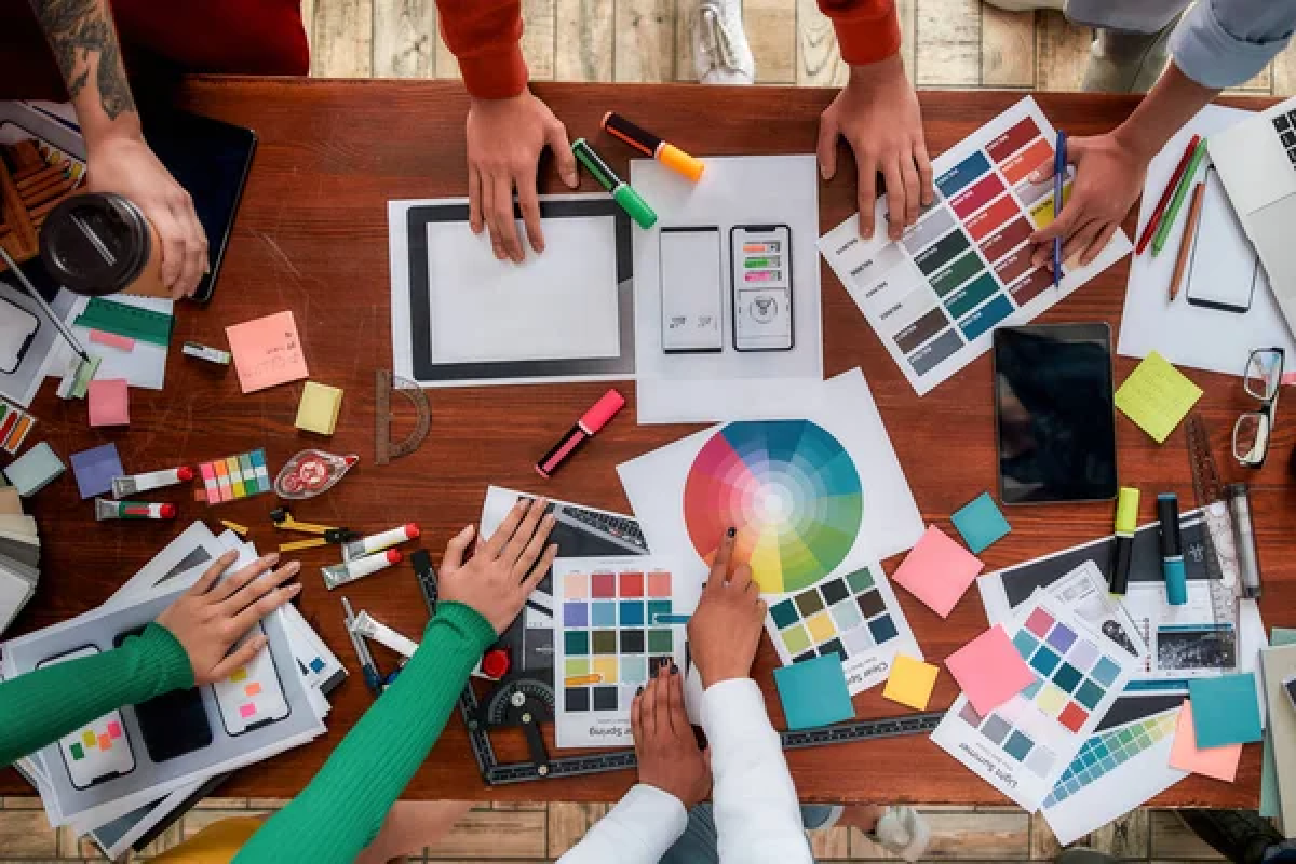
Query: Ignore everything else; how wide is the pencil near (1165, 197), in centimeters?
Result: My estimate is 0.8 cm.
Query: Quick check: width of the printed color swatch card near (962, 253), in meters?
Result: Somewhere near 0.213 m.
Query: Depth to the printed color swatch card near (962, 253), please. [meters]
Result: 1.432 m, roughly.
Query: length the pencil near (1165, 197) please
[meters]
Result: Roughly 0.142 m at its longest.
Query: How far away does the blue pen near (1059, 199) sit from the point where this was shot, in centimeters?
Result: 141.5 cm from the camera.
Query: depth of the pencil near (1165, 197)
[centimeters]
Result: Roughly 142.0 cm.
